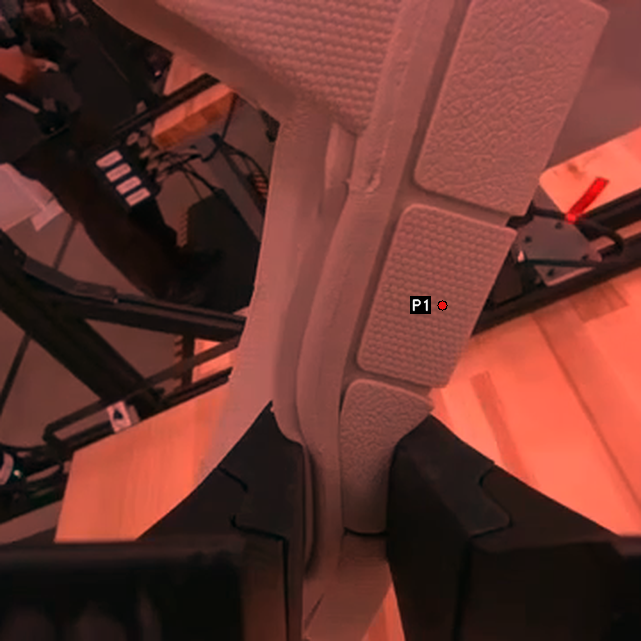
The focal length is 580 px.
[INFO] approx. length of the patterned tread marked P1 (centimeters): 2.4
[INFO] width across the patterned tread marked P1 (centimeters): 1.5
